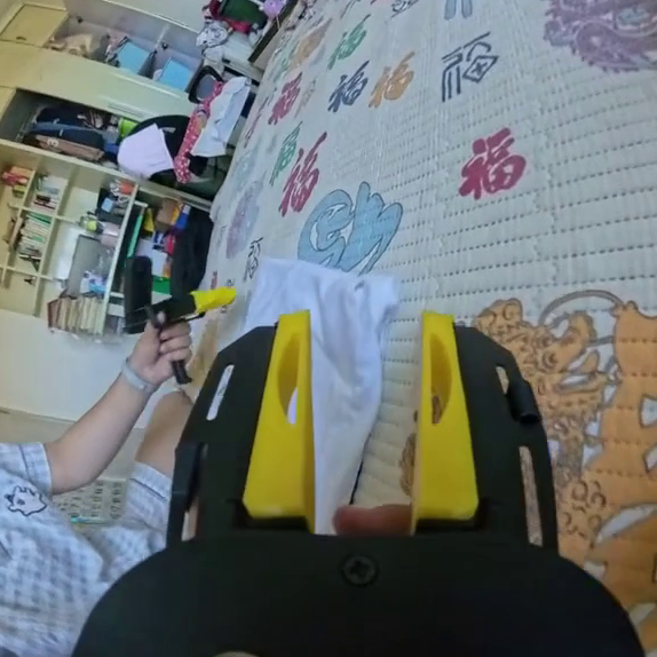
The distance from the camera to pixel (302, 189) comes out to 0.347 m.
The distance from the camera to pixel (536, 69) comes out to 0.123 m.
The distance from the camera to pixel (387, 274) comes out to 0.204 m.
The distance from the camera to pixel (198, 174) comes out to 1.375 m.
The distance from the camera to pixel (364, 78) comes out to 0.288 m.
